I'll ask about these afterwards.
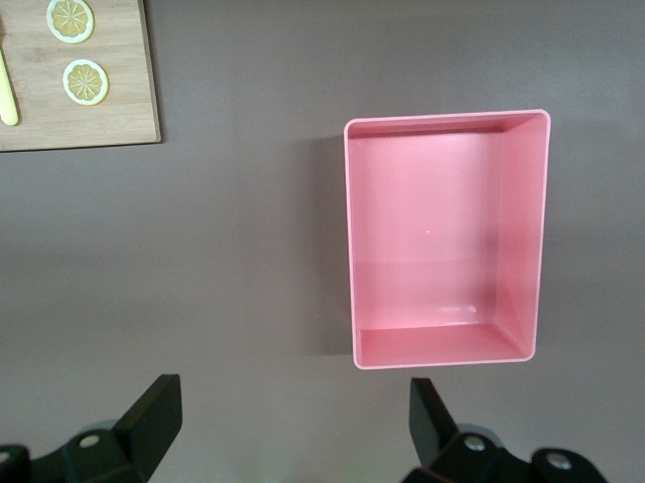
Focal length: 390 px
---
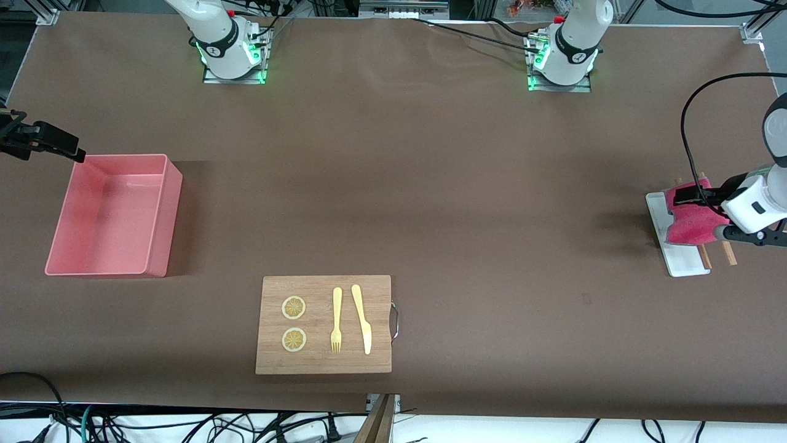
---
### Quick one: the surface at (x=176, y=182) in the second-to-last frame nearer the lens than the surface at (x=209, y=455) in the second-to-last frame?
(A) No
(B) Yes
B

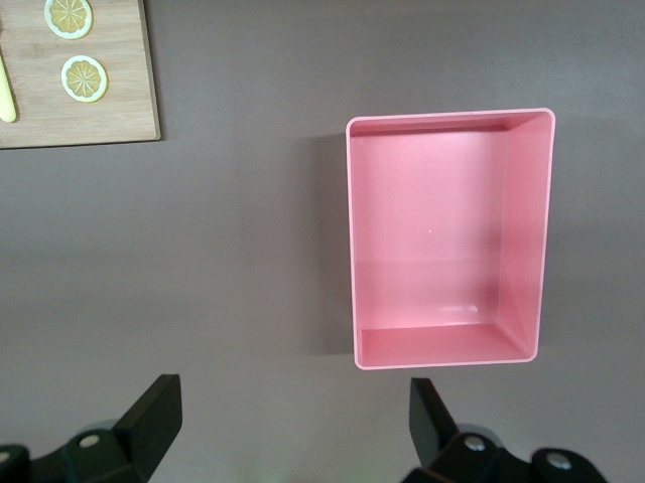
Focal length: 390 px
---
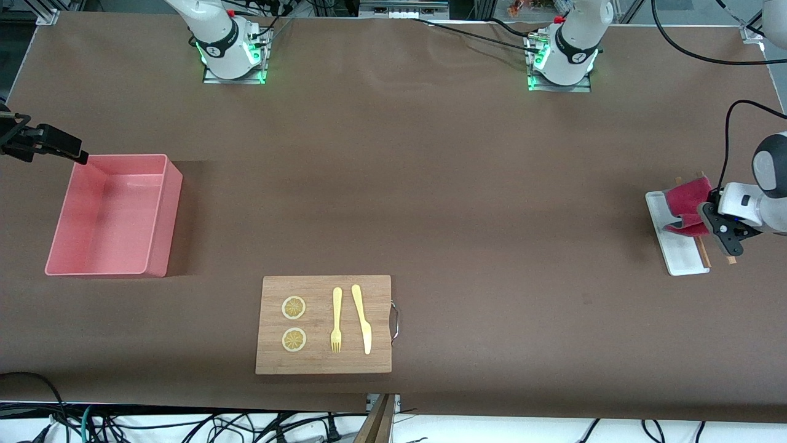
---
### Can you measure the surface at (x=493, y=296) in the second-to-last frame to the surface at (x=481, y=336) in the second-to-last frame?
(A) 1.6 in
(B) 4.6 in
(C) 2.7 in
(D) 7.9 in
C

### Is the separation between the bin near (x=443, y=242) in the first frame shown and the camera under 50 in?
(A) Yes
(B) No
A

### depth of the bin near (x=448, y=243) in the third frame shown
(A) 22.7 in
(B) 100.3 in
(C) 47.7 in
A

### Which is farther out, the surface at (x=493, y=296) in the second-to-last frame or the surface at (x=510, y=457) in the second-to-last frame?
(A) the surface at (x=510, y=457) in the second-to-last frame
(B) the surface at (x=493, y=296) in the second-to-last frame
B

